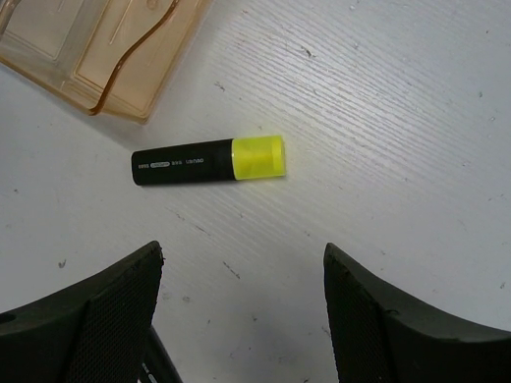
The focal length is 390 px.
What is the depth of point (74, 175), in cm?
28.5
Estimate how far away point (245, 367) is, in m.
0.272
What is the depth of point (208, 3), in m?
0.259
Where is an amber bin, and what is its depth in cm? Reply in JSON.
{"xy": [91, 26], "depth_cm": 27.4}
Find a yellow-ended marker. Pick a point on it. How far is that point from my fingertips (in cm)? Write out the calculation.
Where the fingertips would meet: at (241, 251), depth ~ 14.9 cm
Yellow-ended marker: at (209, 159), depth ~ 25.1 cm
Ahead = object depth - fingertip depth = 25.1 - 14.9 = 10.2 cm
Right of the fingertips ~ -2.5 cm
Down from the fingertips ~ -4.8 cm
Straight-line distance = sqrt(ahead**2 + right**2 + down**2) = sqrt(10.2**2 + (-2.5)**2 + (-4.8)**2) = 11.5 cm
